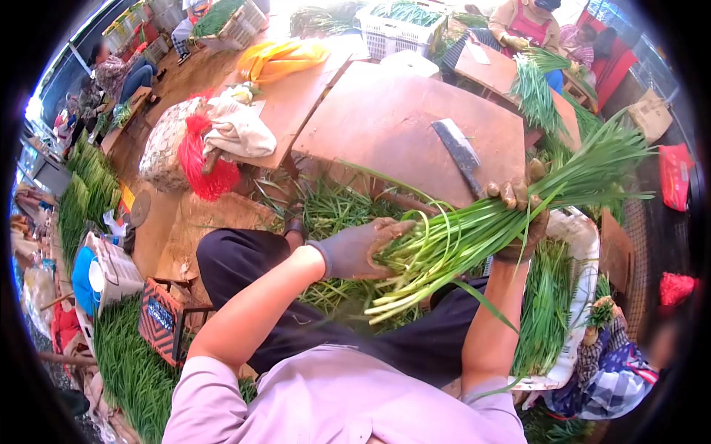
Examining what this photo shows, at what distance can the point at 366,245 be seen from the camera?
0.330 metres

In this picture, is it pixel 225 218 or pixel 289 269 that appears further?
pixel 225 218

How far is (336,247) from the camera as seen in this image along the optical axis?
1.041 ft

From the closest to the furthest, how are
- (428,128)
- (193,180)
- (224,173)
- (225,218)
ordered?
(428,128) < (193,180) < (224,173) < (225,218)

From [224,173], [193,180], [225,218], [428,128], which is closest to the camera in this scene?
[428,128]

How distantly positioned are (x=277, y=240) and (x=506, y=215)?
22.92 inches

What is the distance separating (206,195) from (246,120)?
33.5 centimetres

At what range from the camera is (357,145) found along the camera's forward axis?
1.821 feet

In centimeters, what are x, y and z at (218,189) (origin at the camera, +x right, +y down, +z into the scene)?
(-50.4, -11.5, 70.6)

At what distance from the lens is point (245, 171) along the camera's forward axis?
978 mm

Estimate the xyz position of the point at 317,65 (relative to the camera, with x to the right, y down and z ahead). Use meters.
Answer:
(-0.144, -0.549, 0.658)

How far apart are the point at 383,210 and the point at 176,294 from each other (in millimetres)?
1065

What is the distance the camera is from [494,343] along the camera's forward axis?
29.4 cm

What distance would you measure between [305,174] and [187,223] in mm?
672

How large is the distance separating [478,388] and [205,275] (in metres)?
0.557

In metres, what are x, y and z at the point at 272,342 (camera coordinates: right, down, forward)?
(-0.186, 0.265, 0.418)

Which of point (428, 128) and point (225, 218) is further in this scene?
point (225, 218)

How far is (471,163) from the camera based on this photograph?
0.520 m

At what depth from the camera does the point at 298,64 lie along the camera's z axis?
0.614m

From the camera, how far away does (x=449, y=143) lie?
541 millimetres

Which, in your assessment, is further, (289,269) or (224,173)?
(224,173)

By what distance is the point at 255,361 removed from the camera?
1.426ft

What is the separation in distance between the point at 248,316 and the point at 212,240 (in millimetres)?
233
